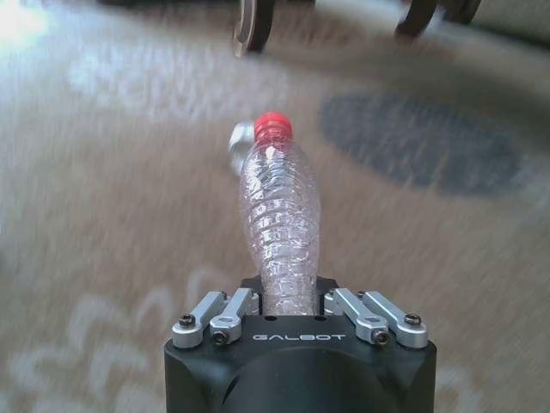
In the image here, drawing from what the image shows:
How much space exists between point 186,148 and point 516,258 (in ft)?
1.43

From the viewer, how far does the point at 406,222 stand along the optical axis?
1.334ft

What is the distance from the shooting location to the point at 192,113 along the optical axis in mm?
562

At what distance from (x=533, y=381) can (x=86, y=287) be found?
0.38m

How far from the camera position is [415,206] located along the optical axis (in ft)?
1.42

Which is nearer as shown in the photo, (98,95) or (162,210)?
(162,210)

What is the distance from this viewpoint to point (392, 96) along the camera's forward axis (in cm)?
72.7

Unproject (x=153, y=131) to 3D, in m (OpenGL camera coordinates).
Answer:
(-0.175, 0.118, -0.503)

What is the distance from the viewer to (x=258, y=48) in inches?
32.49

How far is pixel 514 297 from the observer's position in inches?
13.17

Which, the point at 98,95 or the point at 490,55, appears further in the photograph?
the point at 490,55

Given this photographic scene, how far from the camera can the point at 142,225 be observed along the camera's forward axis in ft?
1.16

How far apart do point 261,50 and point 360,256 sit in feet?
2.21

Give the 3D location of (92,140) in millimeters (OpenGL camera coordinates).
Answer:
(-248, 96, -466)

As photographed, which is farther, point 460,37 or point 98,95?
point 460,37

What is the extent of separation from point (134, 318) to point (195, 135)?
1.009 ft

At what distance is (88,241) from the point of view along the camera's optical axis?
1.078ft
